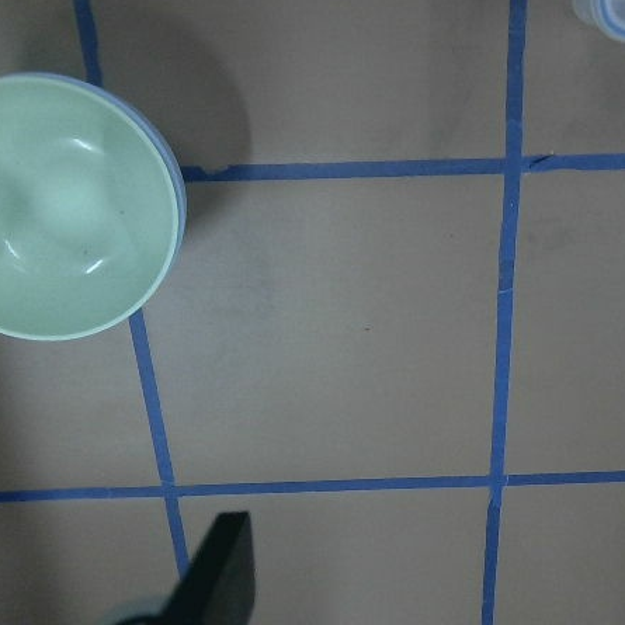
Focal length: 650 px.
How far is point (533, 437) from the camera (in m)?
0.48
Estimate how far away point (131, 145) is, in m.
0.38
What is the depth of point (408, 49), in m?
0.38
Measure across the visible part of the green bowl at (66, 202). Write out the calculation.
Physical size ≈ 13.5 cm
Opposite edges: (66, 77), (66, 339)
Size in pixels = 339 - 77 = 262 px
